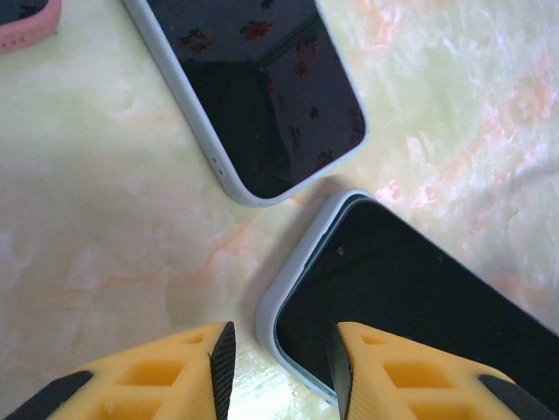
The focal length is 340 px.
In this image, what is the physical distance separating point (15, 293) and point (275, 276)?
0.078 metres

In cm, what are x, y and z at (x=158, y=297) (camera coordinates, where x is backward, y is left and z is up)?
(-10.4, 3.7, -2.7)

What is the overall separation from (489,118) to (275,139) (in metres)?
0.191

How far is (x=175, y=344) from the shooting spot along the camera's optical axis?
75 mm

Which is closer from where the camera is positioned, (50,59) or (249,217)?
(50,59)

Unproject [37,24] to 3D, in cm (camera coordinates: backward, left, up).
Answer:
(-8.8, 6.2, 4.8)

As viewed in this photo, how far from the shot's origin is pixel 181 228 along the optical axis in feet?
0.363

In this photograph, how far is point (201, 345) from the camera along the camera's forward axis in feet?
0.245

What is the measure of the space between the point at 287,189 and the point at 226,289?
0.041 meters

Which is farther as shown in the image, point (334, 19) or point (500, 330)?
point (334, 19)

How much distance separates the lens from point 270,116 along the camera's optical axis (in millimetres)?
122

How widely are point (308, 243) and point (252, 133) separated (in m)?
0.045

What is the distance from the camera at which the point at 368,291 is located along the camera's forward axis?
0.422ft

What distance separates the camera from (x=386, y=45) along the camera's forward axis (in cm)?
18.3

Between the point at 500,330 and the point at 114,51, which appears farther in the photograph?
the point at 500,330

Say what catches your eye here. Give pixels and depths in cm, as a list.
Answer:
- table (105, 219): 9.9 cm

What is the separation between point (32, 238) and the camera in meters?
0.089

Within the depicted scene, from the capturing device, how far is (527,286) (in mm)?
236
